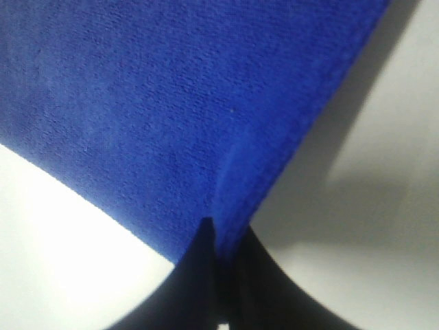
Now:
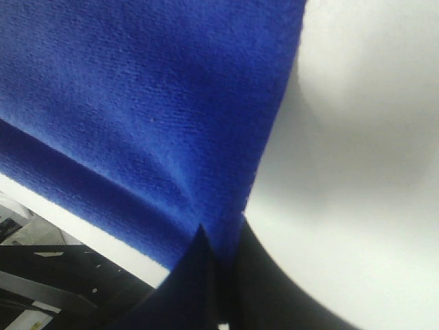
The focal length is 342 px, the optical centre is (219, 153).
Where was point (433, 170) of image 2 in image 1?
out of view
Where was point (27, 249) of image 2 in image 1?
out of view
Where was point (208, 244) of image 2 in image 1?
on the gripper
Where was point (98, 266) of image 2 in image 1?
out of view
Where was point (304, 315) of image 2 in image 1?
on the gripper
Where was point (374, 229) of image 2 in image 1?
out of view
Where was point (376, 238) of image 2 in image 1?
out of view
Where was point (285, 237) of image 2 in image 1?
out of view
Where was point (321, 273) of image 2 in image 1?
out of view
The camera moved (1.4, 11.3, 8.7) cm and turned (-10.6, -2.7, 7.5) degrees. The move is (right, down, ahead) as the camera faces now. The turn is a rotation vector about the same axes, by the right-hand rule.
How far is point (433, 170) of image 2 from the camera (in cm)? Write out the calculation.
Match in image 1: out of view, so can't triangulate
Depth: about 9.4 cm
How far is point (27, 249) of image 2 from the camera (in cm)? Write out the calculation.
Match in image 1: out of view, so can't triangulate
Depth: about 55.5 cm
